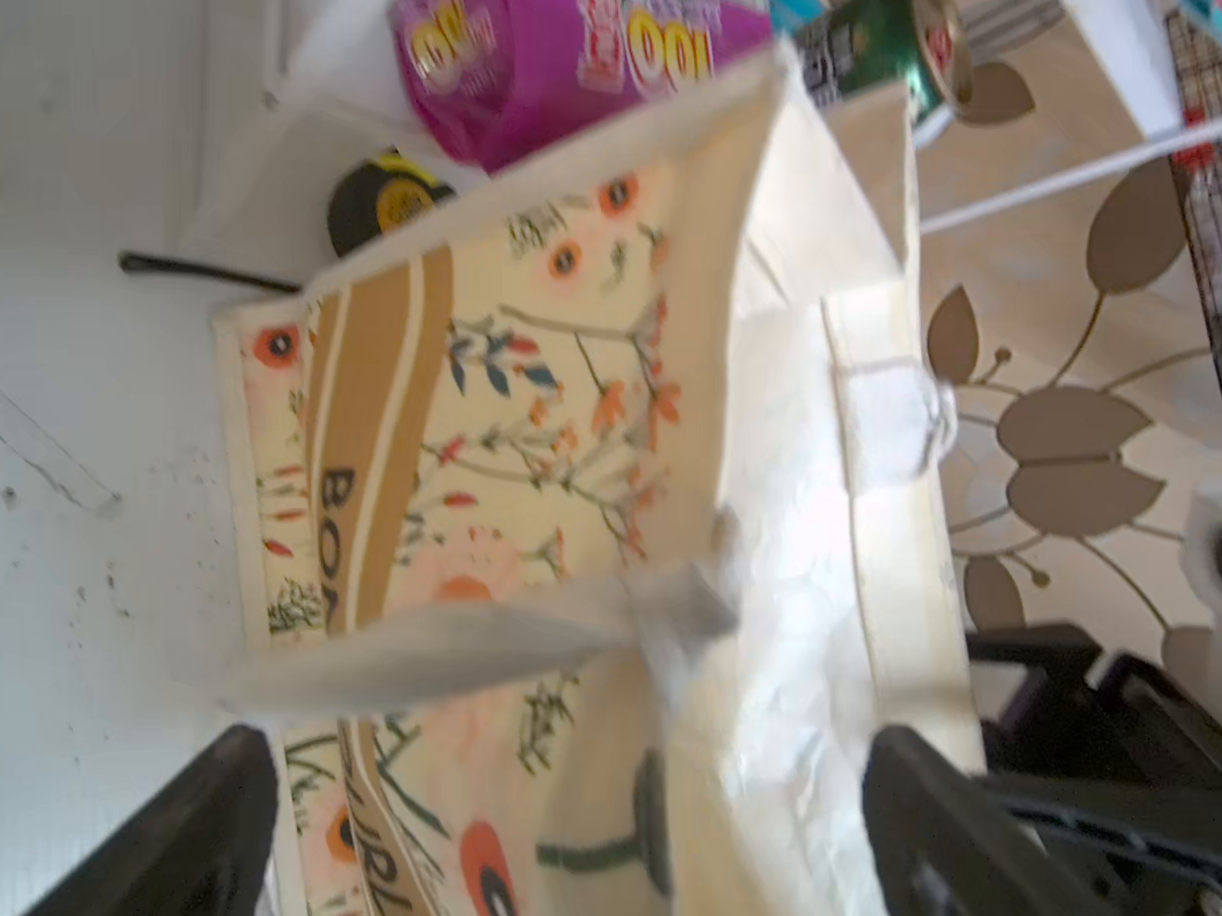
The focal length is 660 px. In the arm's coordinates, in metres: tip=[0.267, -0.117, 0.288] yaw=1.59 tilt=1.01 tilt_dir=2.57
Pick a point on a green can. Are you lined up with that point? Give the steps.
Green can: at (887, 34)
Spot straight below the gripper: (145, 671)
Error right in the image ≈ 0.169 m
Error up in the image ≈ 0.227 m
Image right, in the arm's axes = (cos(yaw), sin(yaw)) = (cos(1.59), sin(1.59)) = (-0.019, 1.000)
Image up, in the arm's axes = (-sin(yaw), cos(yaw)) = (-1.000, -0.019)
Move = error right × image right + error up × image up = 0.169 × (-0.019, 1.000) + 0.227 × (-1.000, -0.019) = (-0.230, 0.165) m
Target = tip + move = (0.267, -0.117) + (-0.230, 0.165) = (0.037, 0.048) m
Distance to move = √((-0.230)² + 0.165²) = 0.283 m
Lined up (within 0.02 m)? 0.283 ≥ 0.02, so no
